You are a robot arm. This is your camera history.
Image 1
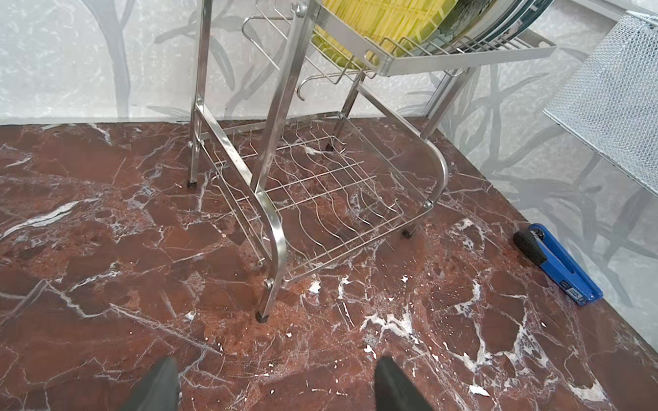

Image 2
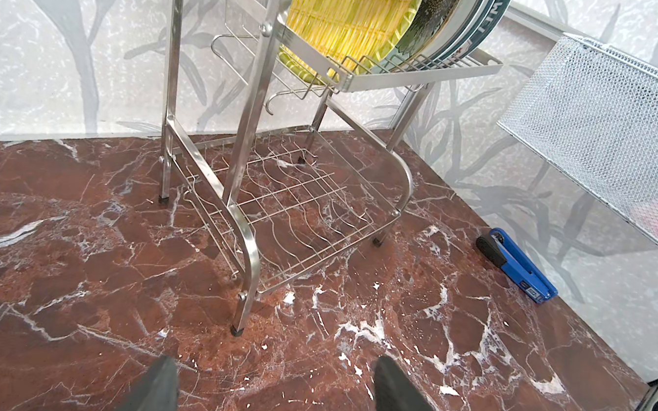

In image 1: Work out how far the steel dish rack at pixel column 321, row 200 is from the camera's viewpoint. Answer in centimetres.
Roughly 59.7 cm.

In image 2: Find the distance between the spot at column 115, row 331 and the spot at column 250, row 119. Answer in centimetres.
Roughly 27.8 cm.

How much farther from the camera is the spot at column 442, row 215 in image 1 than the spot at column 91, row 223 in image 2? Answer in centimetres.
28.3 cm.

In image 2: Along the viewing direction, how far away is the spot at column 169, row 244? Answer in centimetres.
Roughly 44.9 cm.

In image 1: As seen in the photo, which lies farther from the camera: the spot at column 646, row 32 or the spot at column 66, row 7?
The spot at column 646, row 32.

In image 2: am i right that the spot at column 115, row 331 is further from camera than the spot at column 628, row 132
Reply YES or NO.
NO.

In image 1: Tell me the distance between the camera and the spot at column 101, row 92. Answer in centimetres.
Roughly 51.6 cm.

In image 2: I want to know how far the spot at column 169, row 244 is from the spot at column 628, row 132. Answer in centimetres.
Roughly 79.9 cm.

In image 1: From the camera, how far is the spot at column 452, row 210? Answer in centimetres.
Roughly 72.6 cm.

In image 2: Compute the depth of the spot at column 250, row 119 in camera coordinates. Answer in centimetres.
Roughly 27.6 cm.

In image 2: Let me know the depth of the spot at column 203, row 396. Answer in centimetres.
Roughly 35.2 cm.

